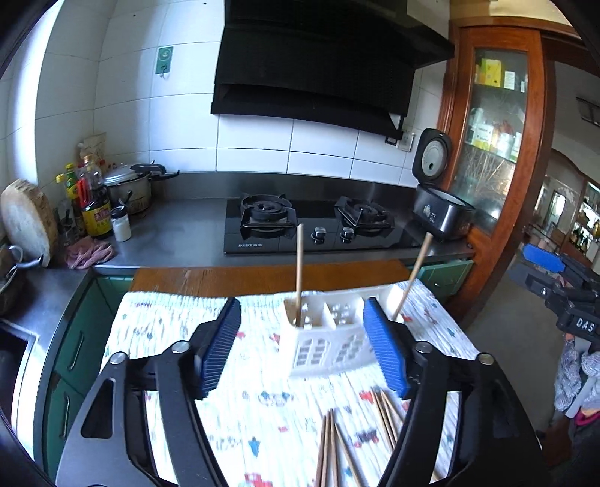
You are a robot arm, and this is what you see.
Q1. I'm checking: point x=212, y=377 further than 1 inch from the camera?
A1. Yes.

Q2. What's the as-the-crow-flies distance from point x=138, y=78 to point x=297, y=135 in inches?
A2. 32.2

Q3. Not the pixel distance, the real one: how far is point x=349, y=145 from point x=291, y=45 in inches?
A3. 22.4

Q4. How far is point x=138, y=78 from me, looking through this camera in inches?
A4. 24.4

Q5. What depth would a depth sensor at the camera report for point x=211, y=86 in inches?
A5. 29.9

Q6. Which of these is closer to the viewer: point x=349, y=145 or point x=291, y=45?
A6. point x=291, y=45

